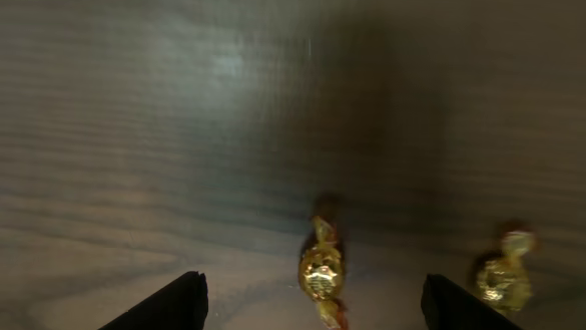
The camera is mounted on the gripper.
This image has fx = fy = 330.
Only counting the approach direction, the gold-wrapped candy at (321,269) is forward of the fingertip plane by 1.1 in.
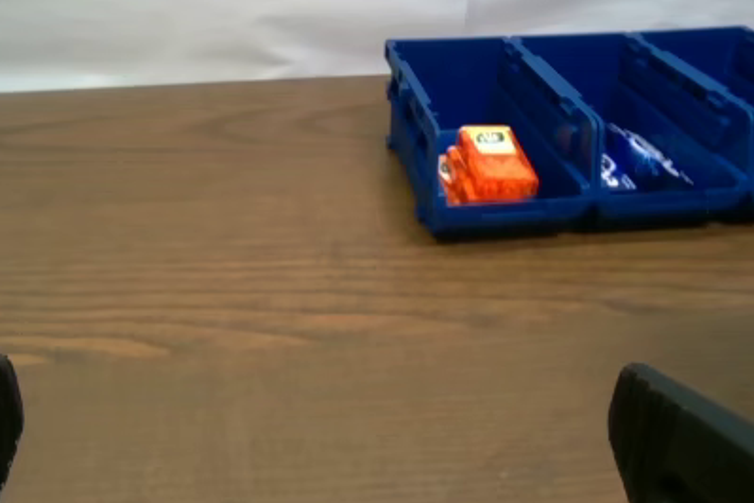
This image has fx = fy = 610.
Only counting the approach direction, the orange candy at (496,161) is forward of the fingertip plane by 11.3 in.
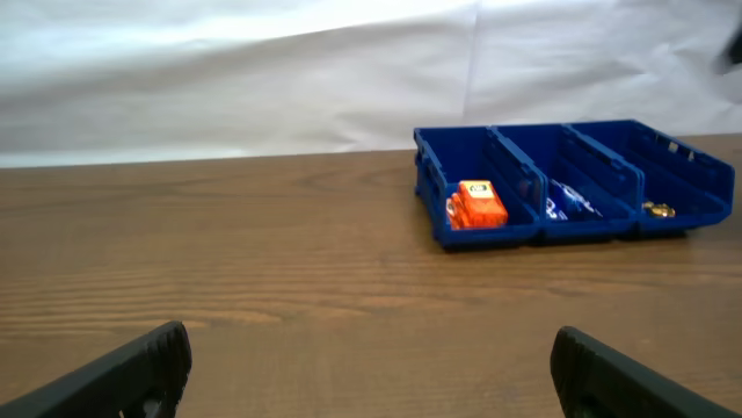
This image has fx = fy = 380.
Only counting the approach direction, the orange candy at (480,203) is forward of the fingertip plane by 11.2 in.
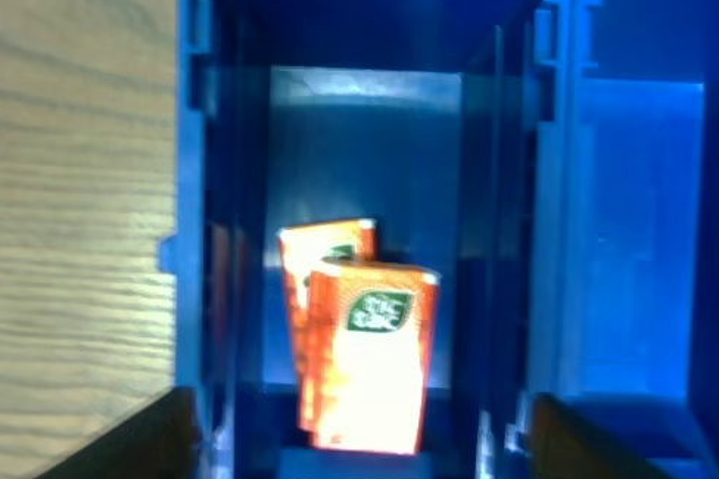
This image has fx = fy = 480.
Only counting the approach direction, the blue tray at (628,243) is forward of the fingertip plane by 4.7 in.
